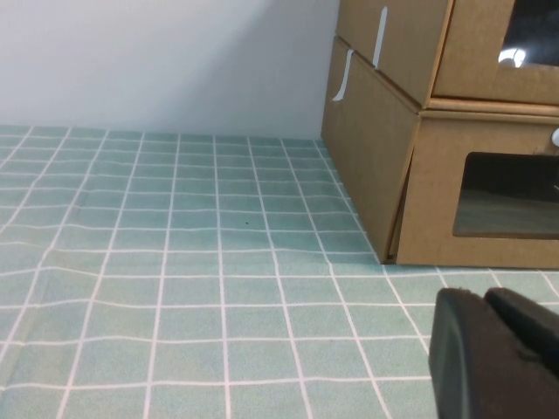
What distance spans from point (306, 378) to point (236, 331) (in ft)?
0.209

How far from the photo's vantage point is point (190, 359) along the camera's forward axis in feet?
1.170

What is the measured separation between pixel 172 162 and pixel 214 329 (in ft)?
1.004

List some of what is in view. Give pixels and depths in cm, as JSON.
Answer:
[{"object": "white wall", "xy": [165, 62], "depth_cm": 68.5}]

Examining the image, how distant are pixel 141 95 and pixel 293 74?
20.5cm

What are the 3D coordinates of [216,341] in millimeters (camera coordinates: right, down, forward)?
(-41, 88, 374)

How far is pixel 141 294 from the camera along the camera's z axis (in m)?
0.413

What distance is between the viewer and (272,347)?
37.3cm

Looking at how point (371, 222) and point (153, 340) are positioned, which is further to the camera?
point (371, 222)

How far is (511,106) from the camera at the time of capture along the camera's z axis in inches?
16.03

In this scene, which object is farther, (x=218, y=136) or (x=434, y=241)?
(x=218, y=136)

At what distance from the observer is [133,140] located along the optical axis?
69.2cm

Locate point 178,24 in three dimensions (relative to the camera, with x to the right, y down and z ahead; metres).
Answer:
(-0.119, -0.239, 0.664)

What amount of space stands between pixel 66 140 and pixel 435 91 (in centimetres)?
46.6

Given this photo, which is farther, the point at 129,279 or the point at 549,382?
the point at 129,279

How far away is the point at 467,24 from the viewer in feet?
1.248

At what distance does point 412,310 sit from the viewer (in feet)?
1.394

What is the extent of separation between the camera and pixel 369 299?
0.433m
